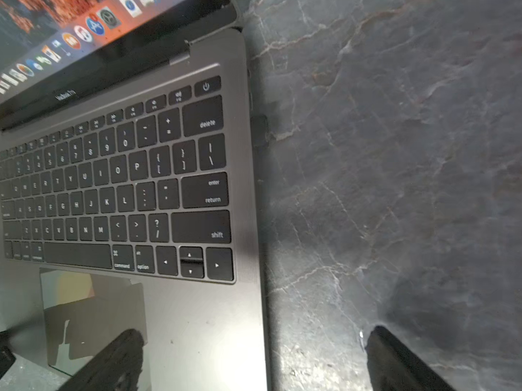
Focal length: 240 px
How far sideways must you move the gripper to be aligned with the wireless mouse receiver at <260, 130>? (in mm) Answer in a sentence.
The sideways correction needed to align the end effector with the wireless mouse receiver at <260, 130> is 2 millimeters to the right.
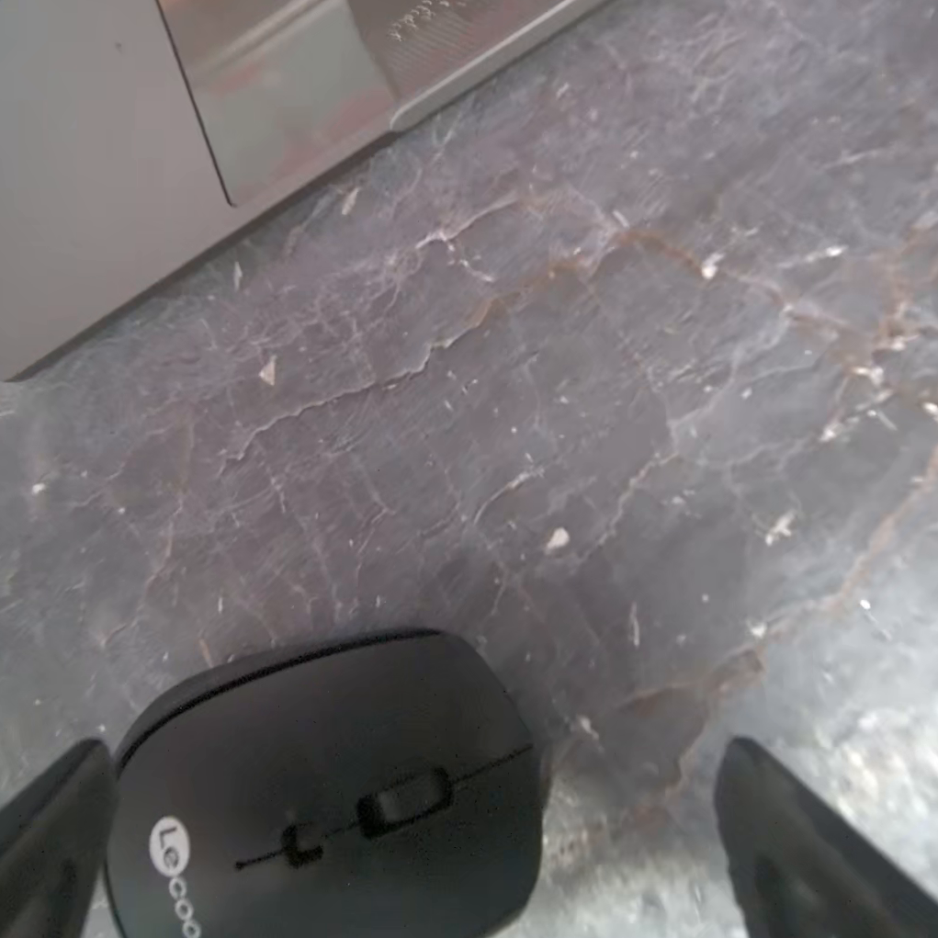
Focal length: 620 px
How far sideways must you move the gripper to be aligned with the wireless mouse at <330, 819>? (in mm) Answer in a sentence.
The sideways correction needed to align the end effector with the wireless mouse at <330, 819> is 14 millimeters to the left.
